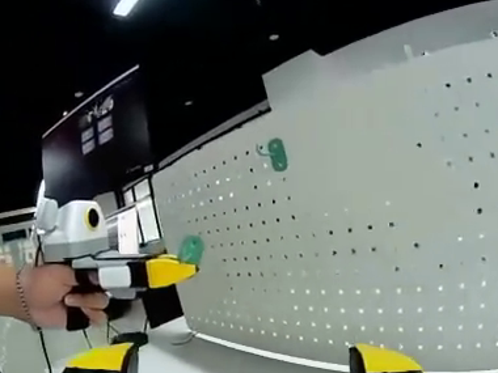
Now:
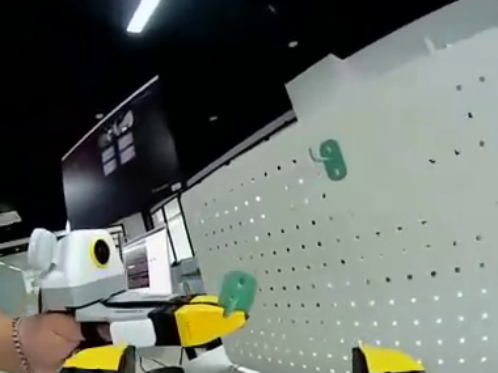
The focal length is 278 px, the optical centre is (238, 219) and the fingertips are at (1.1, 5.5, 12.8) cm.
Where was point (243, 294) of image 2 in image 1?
[194, 252]
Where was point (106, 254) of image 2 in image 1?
[96, 220]
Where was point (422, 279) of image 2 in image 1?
[365, 254]
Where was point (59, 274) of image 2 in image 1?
[60, 233]
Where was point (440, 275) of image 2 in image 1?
[382, 251]
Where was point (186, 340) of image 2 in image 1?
[153, 282]
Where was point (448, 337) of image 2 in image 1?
[388, 306]
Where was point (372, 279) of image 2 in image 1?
[319, 253]
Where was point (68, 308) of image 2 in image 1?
[66, 259]
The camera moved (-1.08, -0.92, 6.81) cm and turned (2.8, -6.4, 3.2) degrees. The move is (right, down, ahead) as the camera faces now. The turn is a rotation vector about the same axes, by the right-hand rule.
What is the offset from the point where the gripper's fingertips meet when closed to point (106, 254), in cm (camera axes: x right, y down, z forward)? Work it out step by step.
Same point in image 1: (96, 220)
Lens distortion: too large to triangulate
Estimated depth ≈ 19.9 cm
Right of the camera ≈ -10.3 cm
Down from the camera ≈ 2.8 cm
Offset = (right, down, depth) - fingertips = (-10.3, 2.8, 19.9) - (1.1, 5.5, 12.8) = (-11.4, -2.7, 7.1) cm
If I closed now, would that point be between the fingertips? no
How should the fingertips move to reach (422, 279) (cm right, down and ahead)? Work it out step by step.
Same point in image 1: (365, 254)
Lens distortion: too large to triangulate
Estimated depth ≈ 22.4 cm
Right of the camera ≈ 18.0 cm
Down from the camera ≈ 5.9 cm
Offset = (right, down, depth) - fingertips = (18.0, 5.9, 22.4) - (1.1, 5.5, 12.8) = (16.9, 0.4, 9.6) cm
If I closed now, would that point be between the fingertips? no
